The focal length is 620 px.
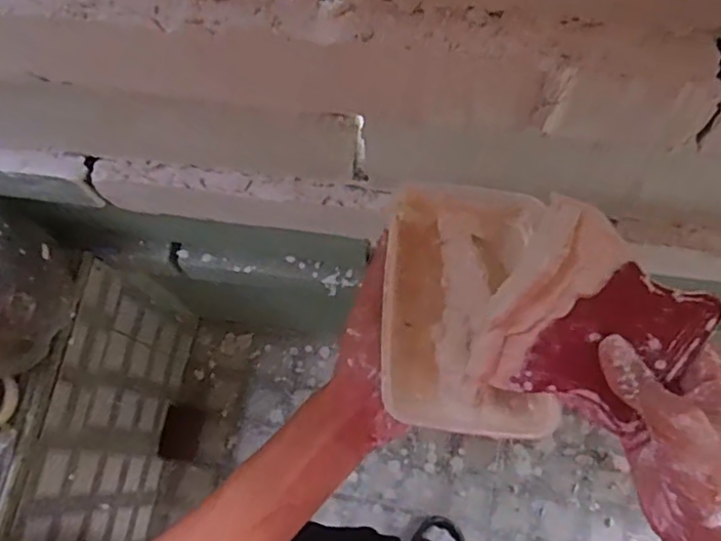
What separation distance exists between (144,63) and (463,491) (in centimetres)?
112.6

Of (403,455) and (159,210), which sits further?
(403,455)

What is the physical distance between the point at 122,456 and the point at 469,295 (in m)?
0.981

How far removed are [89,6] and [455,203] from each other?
305 mm

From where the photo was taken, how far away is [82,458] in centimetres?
105.3

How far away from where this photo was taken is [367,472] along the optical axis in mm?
1364

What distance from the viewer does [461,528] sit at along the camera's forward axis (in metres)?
1.305

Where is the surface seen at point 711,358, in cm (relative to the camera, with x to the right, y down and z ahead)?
(19.1, 4.8, 33.0)

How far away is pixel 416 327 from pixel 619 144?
224mm

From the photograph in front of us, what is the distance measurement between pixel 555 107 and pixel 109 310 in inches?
34.11

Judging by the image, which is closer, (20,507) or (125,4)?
(125,4)

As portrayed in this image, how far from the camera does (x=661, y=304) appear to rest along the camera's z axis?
33.3 centimetres

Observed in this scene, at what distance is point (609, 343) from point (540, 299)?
0.148 ft

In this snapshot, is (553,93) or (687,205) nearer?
(553,93)

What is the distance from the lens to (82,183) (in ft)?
2.398

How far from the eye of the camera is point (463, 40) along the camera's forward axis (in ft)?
1.414

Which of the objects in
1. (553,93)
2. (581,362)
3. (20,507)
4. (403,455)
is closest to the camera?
(581,362)

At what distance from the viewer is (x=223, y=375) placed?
144.4 cm

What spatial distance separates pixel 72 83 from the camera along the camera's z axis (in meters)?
0.536

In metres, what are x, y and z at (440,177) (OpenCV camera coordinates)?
(0.069, -0.080, 0.528)

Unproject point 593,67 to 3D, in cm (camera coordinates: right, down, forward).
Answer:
(16.1, -14.0, 42.0)

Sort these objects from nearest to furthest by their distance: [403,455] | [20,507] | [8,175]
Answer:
[8,175]
[20,507]
[403,455]

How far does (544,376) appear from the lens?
1.207ft
